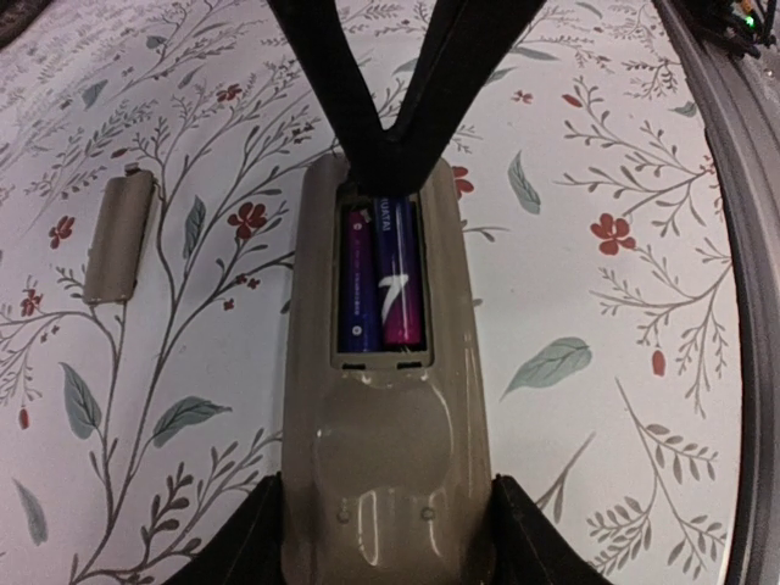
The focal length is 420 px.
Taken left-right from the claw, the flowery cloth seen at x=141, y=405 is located 7.6 cm to the left.
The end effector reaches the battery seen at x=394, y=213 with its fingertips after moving 0.2 cm to the right, 5.7 cm up and 4.5 cm forward.
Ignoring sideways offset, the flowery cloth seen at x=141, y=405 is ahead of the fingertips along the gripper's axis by 2.1 cm.
